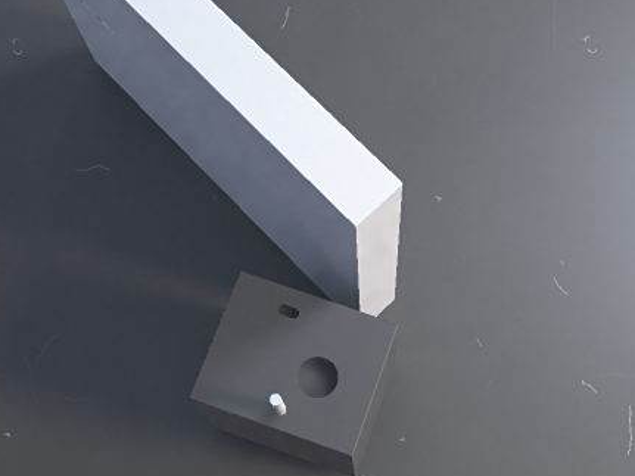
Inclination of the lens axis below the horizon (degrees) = 71
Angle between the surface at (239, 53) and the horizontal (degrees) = 0
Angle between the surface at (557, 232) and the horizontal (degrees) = 0
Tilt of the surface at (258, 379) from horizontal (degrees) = 0
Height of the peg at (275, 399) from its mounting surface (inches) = 1
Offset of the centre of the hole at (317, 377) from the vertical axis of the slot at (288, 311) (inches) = 1
